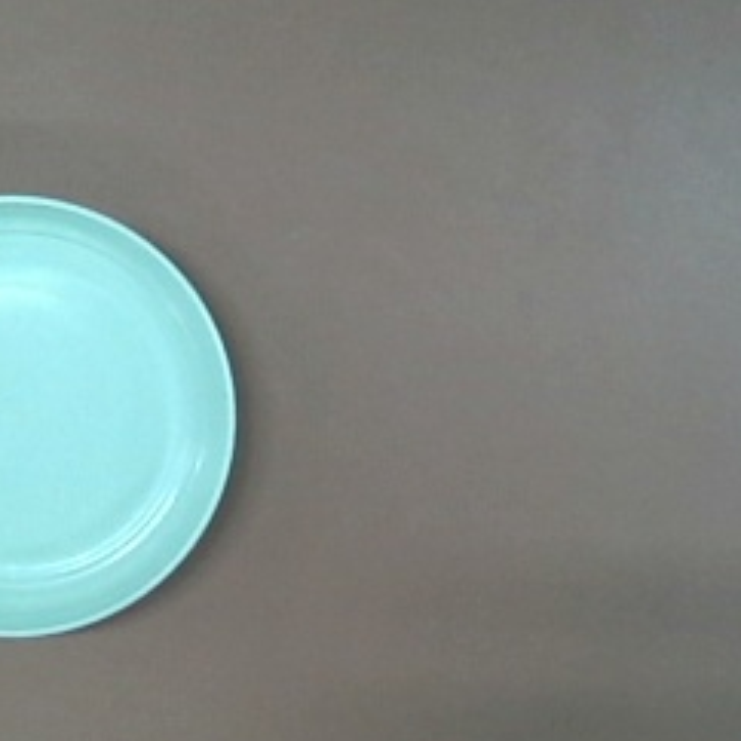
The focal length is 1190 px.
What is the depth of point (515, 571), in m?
0.570
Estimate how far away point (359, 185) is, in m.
0.556
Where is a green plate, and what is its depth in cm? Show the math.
Pixel: (10, 387)
Endpoints: (12, 197), (12, 635)
Size in pixels = 635 − 197 = 438 px
True size ≈ 20.1 cm
Depth = focal length × true size ÷ size in pixels = 1190 × 20.1 ÷ 438 = 54.6 cm
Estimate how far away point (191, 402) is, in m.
0.547
